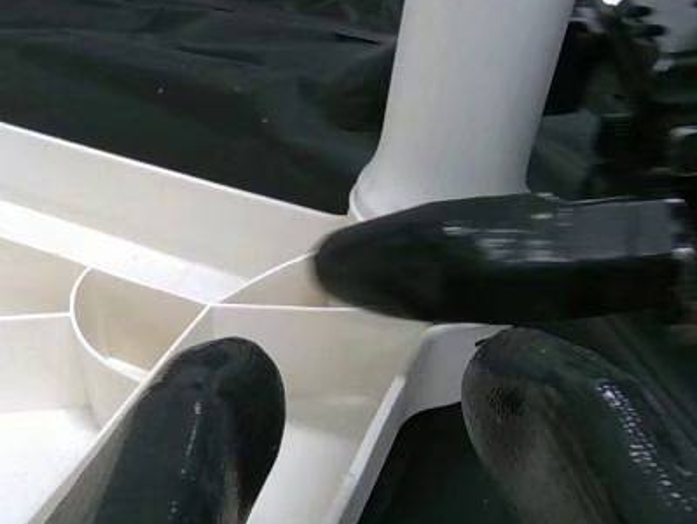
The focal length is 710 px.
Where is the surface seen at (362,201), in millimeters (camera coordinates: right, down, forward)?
(4, -18, 217)

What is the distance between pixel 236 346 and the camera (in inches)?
3.70

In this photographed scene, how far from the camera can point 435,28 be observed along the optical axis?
0.18 meters

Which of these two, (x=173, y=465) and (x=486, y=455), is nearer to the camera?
(x=173, y=465)

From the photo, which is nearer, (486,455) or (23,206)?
(486,455)

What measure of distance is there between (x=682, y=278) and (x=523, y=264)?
0.03 meters

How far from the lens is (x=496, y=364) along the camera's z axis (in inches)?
3.53

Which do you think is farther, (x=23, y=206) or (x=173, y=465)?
(x=23, y=206)

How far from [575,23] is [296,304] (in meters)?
0.10

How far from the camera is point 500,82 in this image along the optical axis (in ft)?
0.60

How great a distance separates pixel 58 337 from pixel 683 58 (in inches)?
6.40

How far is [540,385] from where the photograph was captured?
79mm

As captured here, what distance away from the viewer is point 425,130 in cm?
19.6

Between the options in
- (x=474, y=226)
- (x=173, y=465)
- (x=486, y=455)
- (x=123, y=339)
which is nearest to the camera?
(x=173, y=465)

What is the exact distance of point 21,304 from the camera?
231 mm

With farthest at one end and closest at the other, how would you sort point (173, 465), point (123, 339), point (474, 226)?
point (123, 339), point (474, 226), point (173, 465)

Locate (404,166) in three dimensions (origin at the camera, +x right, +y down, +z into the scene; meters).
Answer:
(0.015, -0.026, 0.204)

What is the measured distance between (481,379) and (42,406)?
150 millimetres

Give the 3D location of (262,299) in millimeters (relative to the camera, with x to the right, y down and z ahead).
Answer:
(-24, 11, 199)

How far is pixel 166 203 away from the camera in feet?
0.79

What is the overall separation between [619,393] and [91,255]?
0.21 metres

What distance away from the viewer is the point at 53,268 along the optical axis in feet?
0.72

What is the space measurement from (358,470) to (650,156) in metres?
0.09
